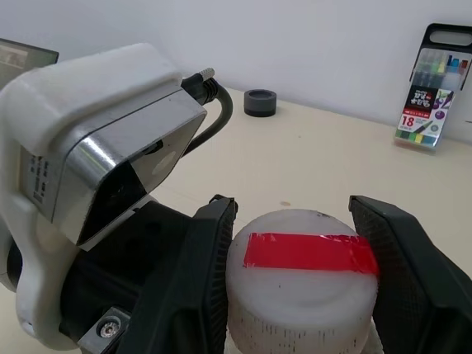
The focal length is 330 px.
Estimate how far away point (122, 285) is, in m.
0.108
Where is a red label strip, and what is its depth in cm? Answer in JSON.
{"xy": [270, 249], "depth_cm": 7.7}
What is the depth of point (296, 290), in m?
0.071
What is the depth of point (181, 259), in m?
0.068
